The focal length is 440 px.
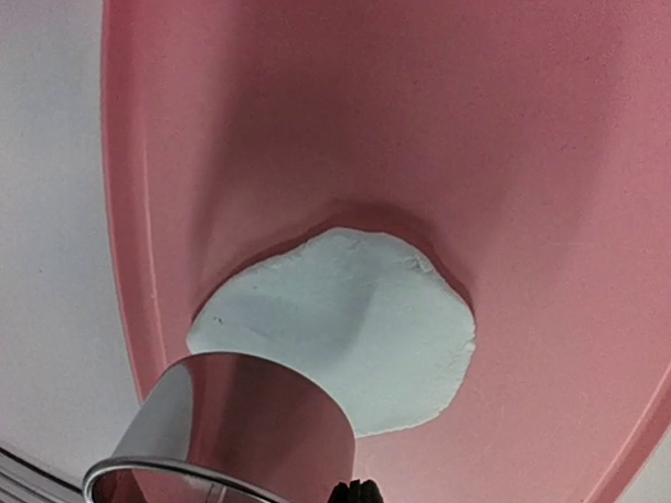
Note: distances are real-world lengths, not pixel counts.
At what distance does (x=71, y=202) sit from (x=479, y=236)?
14.7cm

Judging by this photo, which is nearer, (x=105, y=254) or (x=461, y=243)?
(x=461, y=243)

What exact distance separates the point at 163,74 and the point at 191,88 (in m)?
0.011

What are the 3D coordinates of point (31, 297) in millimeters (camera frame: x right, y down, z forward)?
(-140, 19, 170)

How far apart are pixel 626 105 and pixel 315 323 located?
0.123m

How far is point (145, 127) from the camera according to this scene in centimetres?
13.2

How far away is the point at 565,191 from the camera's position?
0.122 metres

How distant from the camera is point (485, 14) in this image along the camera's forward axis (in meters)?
0.107

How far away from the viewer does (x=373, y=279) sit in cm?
13.7

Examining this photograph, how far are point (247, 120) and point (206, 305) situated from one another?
0.216 ft

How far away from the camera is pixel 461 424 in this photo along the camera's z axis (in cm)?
16.2

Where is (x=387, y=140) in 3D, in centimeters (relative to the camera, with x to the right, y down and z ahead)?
(1.5, -3.2, 12.5)

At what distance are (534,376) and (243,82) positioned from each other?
14.3 cm

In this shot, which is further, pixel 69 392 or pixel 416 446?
pixel 69 392

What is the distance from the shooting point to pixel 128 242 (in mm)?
147

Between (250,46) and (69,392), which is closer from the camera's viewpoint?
(250,46)

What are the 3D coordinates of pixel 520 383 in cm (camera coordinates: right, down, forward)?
(7.0, 4.9, 15.1)

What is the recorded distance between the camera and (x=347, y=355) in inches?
5.90

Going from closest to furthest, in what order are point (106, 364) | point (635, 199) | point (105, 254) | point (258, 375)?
point (258, 375) < point (635, 199) < point (105, 254) < point (106, 364)

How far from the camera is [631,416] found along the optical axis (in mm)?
151

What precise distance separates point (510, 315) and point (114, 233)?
0.139 meters

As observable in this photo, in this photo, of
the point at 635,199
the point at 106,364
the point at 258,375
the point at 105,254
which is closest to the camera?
the point at 258,375

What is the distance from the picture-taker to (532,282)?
0.444 feet
